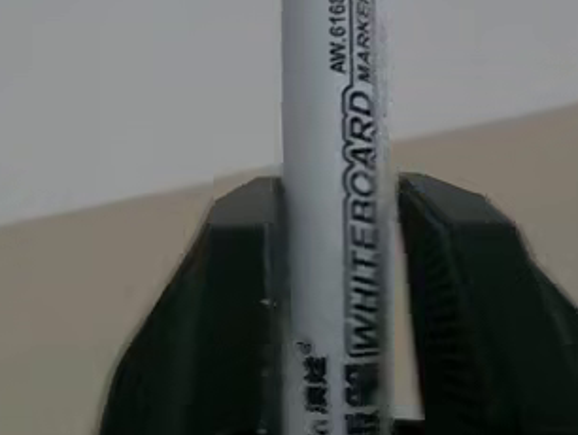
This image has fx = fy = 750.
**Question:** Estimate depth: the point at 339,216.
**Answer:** 9.3 centimetres

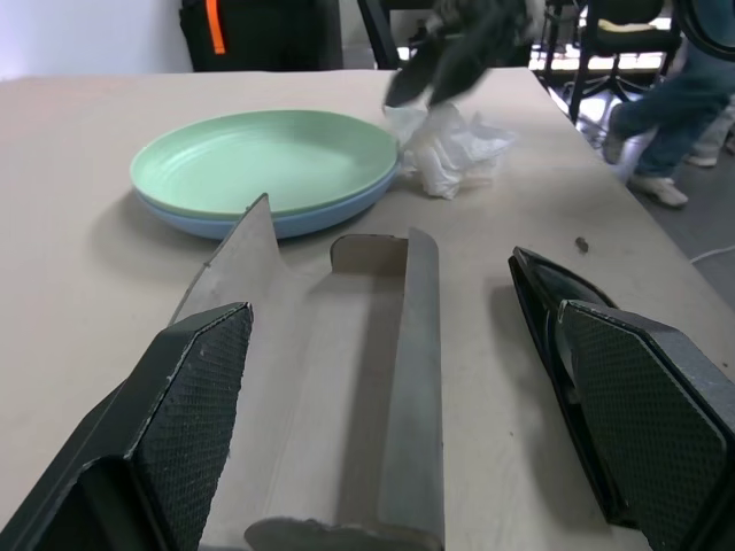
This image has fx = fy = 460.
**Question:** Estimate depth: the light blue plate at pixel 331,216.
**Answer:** 26.0 centimetres

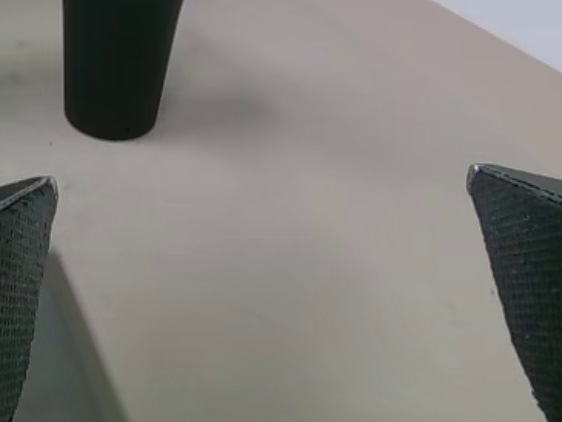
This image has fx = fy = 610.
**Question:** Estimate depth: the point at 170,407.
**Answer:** 22.7 centimetres

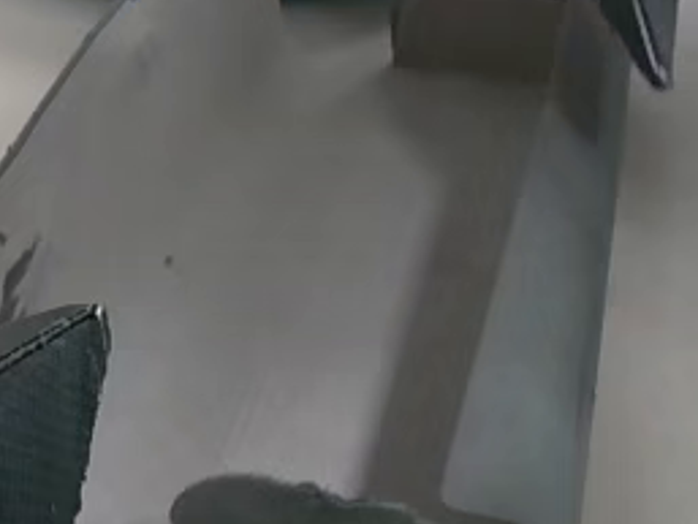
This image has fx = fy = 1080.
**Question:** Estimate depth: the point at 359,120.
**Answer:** 23.3 centimetres

